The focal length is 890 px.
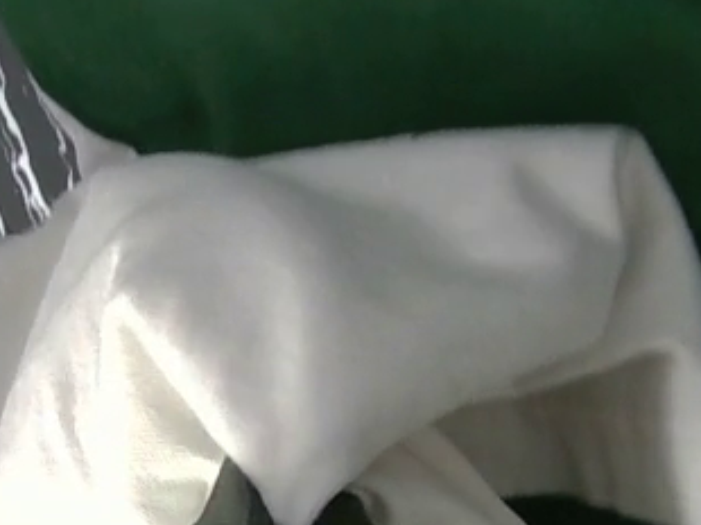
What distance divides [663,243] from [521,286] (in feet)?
0.108

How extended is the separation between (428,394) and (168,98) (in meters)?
0.162

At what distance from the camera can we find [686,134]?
0.516ft

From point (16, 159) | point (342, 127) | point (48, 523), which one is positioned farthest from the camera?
point (16, 159)

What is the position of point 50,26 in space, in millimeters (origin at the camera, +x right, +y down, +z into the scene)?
(-94, -73, 279)

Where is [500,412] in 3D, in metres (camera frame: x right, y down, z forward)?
(0.029, 0.029, 0.172)

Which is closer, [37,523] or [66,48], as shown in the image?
[37,523]

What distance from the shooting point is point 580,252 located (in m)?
0.139

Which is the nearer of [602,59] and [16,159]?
[602,59]

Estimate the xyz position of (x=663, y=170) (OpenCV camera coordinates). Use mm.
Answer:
(56, -16, 163)

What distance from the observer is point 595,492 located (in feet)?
0.590

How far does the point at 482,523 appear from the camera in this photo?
134 mm

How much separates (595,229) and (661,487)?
58 mm

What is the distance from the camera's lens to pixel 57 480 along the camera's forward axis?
16.1cm

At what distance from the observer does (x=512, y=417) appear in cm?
17.3

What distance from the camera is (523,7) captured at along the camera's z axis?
167 mm

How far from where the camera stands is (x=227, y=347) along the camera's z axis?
12.3 cm

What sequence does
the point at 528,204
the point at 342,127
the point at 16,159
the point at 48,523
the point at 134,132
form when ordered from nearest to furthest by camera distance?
the point at 528,204
the point at 48,523
the point at 342,127
the point at 134,132
the point at 16,159

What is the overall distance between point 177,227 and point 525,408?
0.078 m

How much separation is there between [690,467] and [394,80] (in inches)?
3.91

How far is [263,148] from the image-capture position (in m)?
0.238
